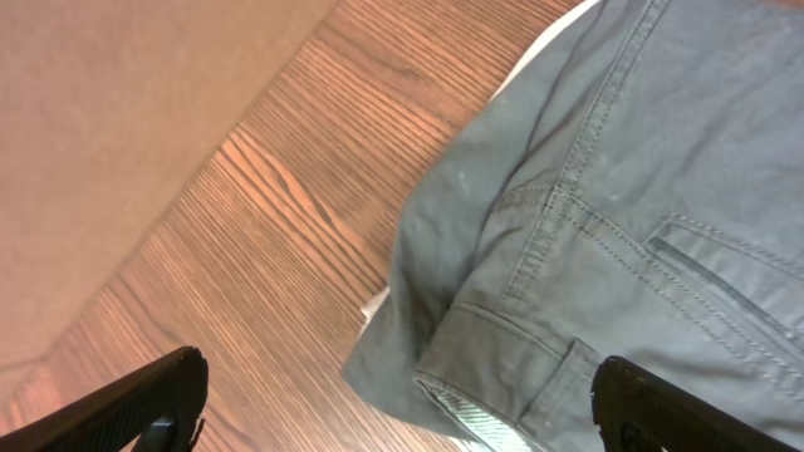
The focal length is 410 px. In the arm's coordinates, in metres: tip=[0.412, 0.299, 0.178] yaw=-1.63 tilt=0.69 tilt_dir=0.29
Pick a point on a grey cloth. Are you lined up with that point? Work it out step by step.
Grey cloth: pixel (601, 242)
Where the gripper would land if it went straight down: (459, 339)
Offset right in the picture: about 0.065 m
Offset up in the picture: about 0.044 m
Picture right, in the arm's axes = (cos(yaw), sin(yaw)) = (cos(-1.63), sin(-1.63)) = (-0.059, -0.998)
Picture up, in the arm's axes = (-sin(yaw), cos(yaw)) = (0.998, -0.059)
Move = offset right * picture right + offset up * picture up = 0.065 * (-0.059, -0.998) + 0.044 * (0.998, -0.059) = (0.040, -0.067) m
Target = tip + move = (0.412, 0.299) + (0.040, -0.067) = (0.452, 0.232) m
Length of the move = sqrt(0.040^2 + (-0.067)^2) = 0.078 m
Lined up (within 0.02 m)? 0.078 >= 0.02, so no
